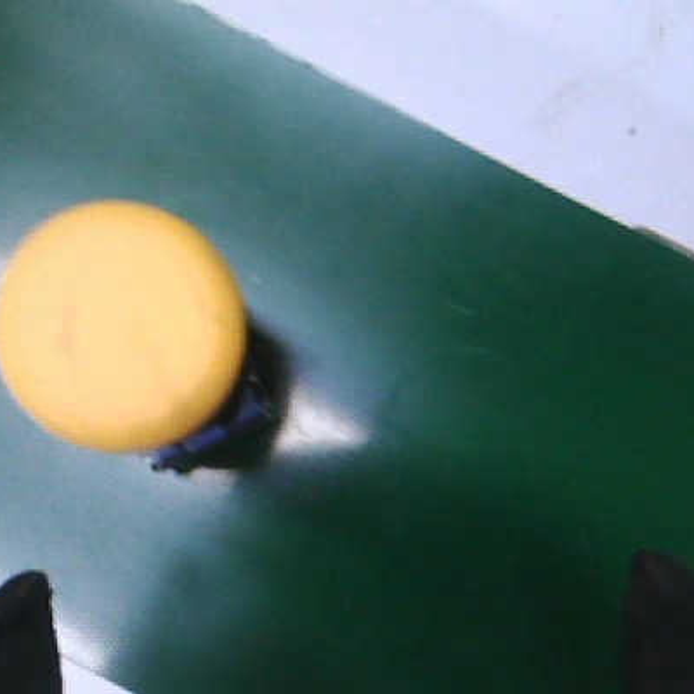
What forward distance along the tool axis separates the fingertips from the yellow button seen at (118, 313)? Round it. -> Roughly 0.02 m.
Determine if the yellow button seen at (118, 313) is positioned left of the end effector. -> Yes.
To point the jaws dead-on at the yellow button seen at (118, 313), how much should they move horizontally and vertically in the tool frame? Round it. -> 0.03 m to the left, 0.04 m up.
